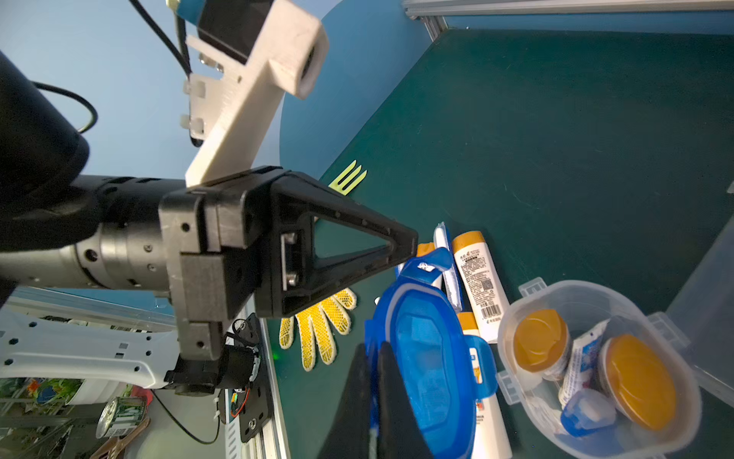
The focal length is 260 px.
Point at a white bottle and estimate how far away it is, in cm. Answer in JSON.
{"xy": [487, 298], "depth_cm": 28.4}
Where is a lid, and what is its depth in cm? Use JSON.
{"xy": [651, 415], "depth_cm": 13.2}
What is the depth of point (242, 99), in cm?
10.7
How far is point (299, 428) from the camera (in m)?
0.38
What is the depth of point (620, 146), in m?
0.29
